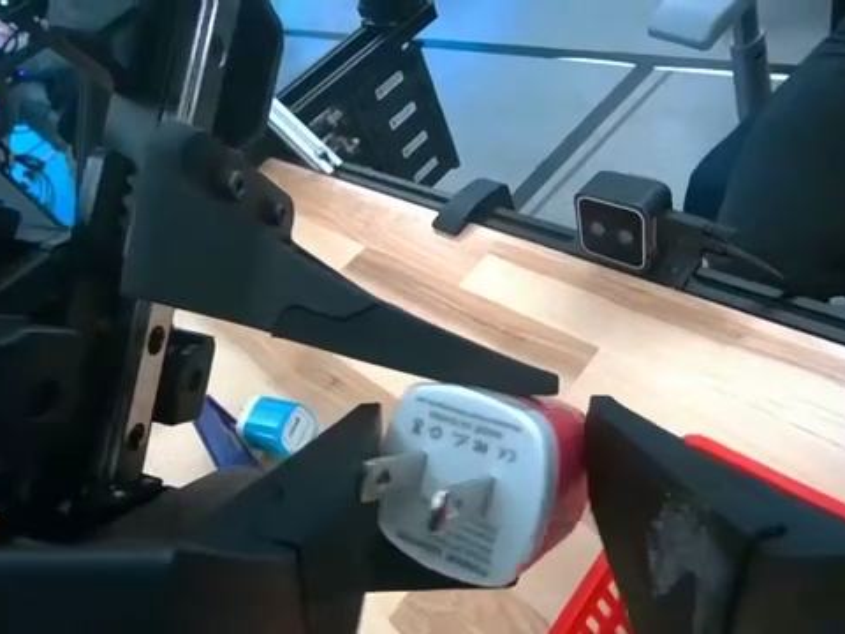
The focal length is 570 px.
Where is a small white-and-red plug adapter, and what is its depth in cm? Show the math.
Location: (467, 479)
Edges: (462, 581), (490, 391)
Size in the image = √((490 - 462)² + (581 - 391)²) = 192 px
Physical size ≈ 3.0 cm
Distance from the camera = focal length · physical size / size in the image = 570 · 3.0 / 192 = 8.9 cm
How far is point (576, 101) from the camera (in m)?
2.025
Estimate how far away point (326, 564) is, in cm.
6.8
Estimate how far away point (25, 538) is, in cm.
10.1
